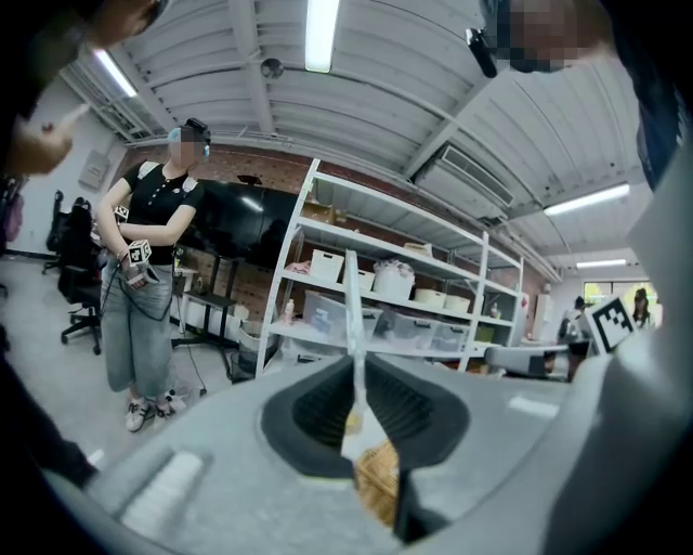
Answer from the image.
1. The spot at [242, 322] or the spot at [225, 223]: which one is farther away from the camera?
The spot at [242, 322]
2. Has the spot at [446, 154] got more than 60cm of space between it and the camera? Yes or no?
Yes
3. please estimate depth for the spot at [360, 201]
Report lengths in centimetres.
Roughly 147cm
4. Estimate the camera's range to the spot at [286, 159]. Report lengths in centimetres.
Roughly 170cm
